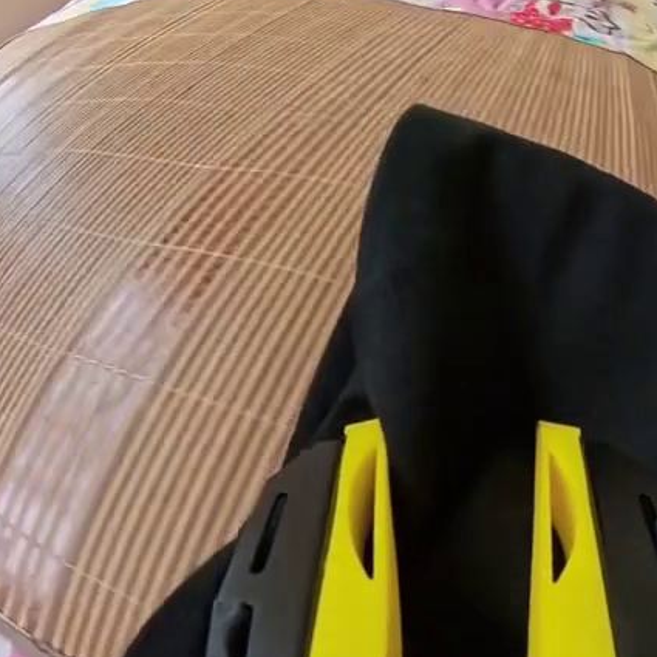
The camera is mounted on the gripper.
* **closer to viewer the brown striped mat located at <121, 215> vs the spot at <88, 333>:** The spot at <88, 333>
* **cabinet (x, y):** No cabinet visible
